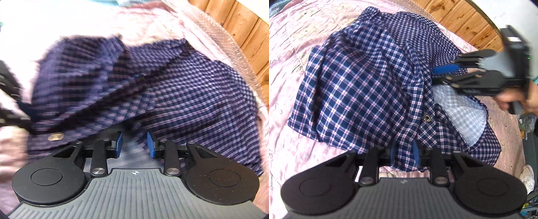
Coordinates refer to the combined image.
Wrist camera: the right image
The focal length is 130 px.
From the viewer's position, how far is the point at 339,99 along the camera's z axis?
0.107 m

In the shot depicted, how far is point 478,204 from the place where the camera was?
0.037m

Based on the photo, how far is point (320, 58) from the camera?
9.5 centimetres

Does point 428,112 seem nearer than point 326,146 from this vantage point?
No

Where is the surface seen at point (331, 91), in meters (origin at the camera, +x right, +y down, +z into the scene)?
(-0.071, -0.023, 0.106)

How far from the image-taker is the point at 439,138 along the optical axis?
0.178 meters

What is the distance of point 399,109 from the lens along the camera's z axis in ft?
0.525

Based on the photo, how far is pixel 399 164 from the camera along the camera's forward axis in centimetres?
15.4

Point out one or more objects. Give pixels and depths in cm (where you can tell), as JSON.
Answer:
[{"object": "pink bedspread", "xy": [287, 55]}, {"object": "navy plaid shirt", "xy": [363, 84], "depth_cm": 11.8}, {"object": "snap button", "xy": [427, 117], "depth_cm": 18.7}]

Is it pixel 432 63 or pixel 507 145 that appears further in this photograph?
pixel 507 145

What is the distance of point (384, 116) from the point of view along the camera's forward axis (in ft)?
0.468

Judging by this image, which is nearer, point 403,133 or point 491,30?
point 403,133

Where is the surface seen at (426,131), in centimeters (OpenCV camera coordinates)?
(3.3, 2.3, 18.1)

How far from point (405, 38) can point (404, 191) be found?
1.002 feet

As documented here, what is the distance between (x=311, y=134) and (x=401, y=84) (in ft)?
0.463

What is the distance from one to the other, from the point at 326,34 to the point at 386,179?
0.279 meters

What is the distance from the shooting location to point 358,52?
0.139 m

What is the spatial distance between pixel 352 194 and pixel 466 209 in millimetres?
52
